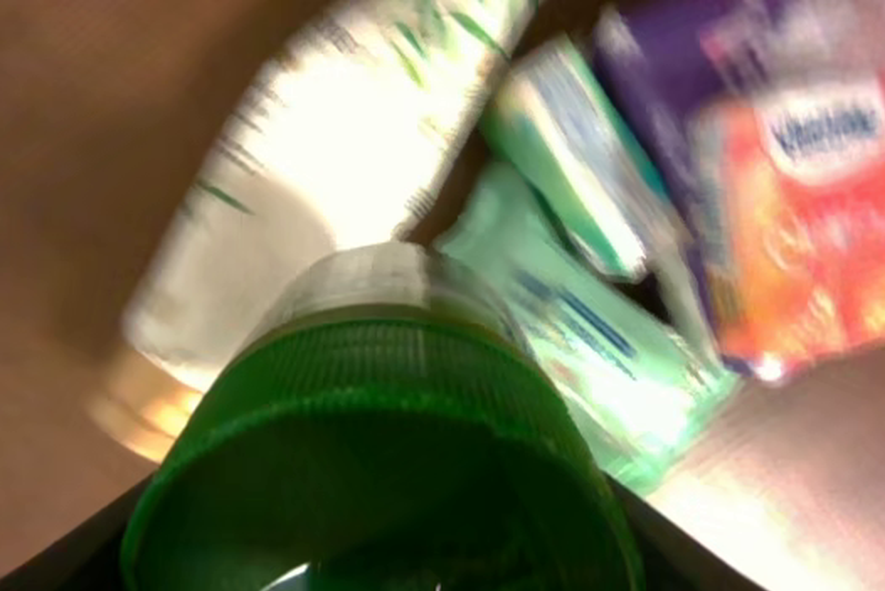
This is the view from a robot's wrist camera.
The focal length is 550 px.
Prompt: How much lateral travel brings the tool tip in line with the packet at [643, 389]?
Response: Measured left/right from the fingertips, the packet at [643, 389] sits 9.3 centimetres to the right.

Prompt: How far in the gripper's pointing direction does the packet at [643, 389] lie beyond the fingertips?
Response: The remaining forward travel before the fingers are even with the packet at [643, 389] is 8.7 centimetres.

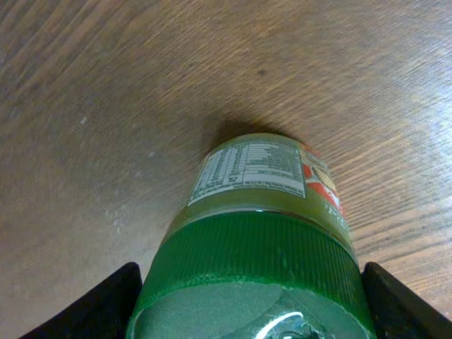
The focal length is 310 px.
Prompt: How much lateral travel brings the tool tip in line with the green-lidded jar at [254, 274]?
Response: Measured left/right from the fingertips, the green-lidded jar at [254, 274] sits 0.2 centimetres to the right.

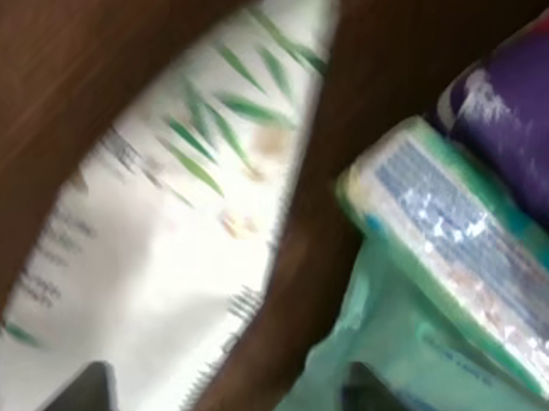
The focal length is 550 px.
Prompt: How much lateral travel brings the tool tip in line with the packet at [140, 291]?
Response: Measured left/right from the fingertips, the packet at [140, 291] sits 2.1 centimetres to the left.

